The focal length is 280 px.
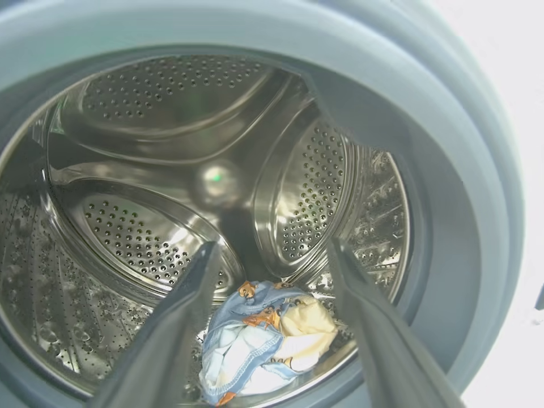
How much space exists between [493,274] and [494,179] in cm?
5.7

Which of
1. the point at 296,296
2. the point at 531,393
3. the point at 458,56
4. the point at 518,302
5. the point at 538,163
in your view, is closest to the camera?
the point at 458,56

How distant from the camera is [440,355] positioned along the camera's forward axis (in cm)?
17.6

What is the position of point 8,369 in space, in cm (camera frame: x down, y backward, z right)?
(9.8, -16.1, -15.6)

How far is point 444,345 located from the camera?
17.2 centimetres

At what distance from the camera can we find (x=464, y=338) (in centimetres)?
15.8

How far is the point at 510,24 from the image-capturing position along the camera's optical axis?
8.7cm

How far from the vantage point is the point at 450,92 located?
8.8cm

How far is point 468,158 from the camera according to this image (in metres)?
0.103

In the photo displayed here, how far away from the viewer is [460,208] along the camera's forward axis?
0.129 metres

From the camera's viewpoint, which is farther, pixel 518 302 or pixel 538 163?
pixel 518 302

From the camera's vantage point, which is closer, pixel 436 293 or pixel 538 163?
pixel 538 163

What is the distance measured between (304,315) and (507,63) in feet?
0.904

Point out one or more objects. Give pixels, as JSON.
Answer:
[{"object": "steel drum", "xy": [157, 187]}]

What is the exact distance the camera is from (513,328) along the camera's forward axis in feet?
0.499

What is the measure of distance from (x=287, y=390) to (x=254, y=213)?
0.802 feet

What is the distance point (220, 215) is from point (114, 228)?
14.9 centimetres

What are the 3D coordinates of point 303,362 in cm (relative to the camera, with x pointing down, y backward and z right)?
(15.7, -27.5, 3.1)
